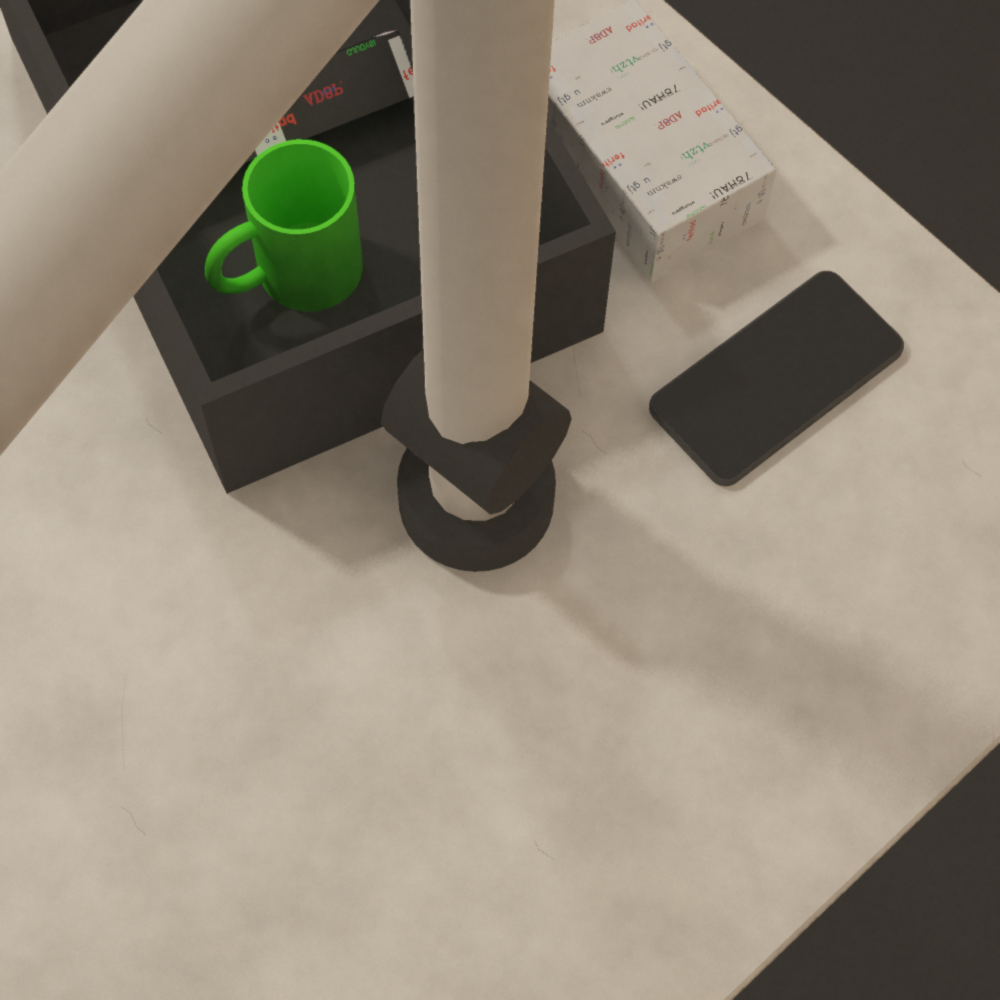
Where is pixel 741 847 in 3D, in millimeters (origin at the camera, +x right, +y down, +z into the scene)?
(137, 197, 1088)

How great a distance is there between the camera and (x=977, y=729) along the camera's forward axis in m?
1.12

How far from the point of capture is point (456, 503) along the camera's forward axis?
3.656 feet

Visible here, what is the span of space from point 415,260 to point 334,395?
15.2 cm

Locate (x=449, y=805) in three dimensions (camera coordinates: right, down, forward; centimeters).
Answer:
(-2.9, 17.5, 109.6)

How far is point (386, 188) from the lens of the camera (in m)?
1.26

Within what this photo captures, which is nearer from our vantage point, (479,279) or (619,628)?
(479,279)

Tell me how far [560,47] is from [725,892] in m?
0.55

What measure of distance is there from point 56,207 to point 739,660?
646mm

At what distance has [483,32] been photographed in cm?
71.8

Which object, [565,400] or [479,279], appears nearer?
[479,279]

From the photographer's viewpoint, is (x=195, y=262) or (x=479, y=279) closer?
(x=479, y=279)

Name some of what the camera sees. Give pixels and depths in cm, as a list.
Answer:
- phone (775, 377): 120.2 cm

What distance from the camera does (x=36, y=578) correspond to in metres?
1.15

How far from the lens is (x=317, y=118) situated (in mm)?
1241

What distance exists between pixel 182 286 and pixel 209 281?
6.1cm

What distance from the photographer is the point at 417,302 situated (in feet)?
3.58

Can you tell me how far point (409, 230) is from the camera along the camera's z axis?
124.9 centimetres
